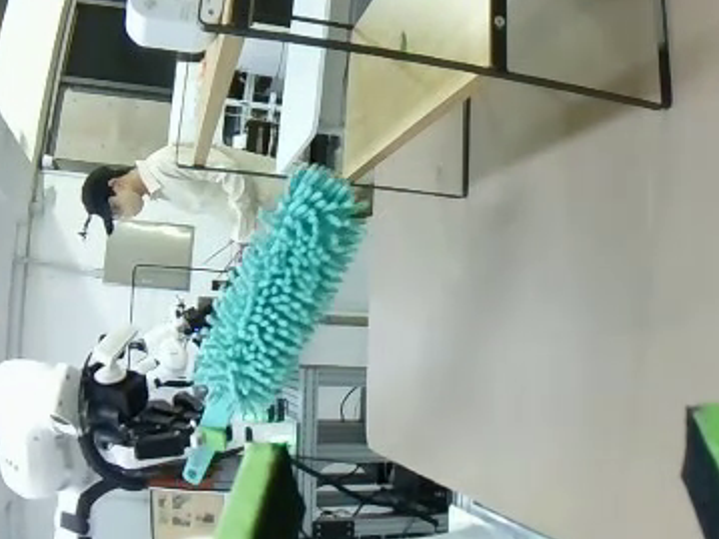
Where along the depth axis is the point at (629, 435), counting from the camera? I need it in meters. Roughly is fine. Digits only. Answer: 0.54
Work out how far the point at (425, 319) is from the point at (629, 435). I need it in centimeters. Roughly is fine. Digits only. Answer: 49
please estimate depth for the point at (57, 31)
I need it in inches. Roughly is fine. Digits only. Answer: 207
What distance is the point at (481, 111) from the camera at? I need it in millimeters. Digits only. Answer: 863
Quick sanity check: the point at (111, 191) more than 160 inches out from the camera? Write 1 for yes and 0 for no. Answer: 0
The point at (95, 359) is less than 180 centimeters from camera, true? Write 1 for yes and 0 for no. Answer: 1
